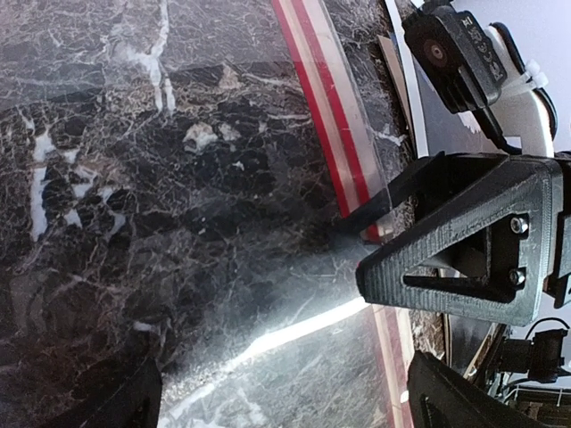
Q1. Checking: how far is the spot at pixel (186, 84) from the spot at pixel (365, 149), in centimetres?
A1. Roughly 10.4 cm

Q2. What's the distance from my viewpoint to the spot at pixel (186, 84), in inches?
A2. Roughly 4.9 in

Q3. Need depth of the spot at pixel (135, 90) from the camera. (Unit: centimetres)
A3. Roughly 11.0 cm

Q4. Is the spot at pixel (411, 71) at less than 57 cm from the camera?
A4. Yes

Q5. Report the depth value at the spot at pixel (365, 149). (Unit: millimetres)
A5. Roughly 170 mm

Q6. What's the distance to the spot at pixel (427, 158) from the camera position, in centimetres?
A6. Roughly 15.8 cm

